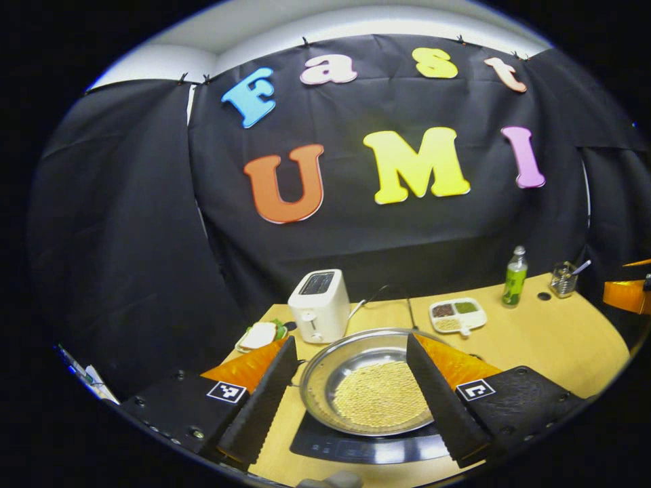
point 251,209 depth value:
77.9 cm.
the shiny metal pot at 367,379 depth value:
32.9 cm.
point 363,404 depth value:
27.2 cm.
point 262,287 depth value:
86.9 cm.
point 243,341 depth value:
53.8 cm.
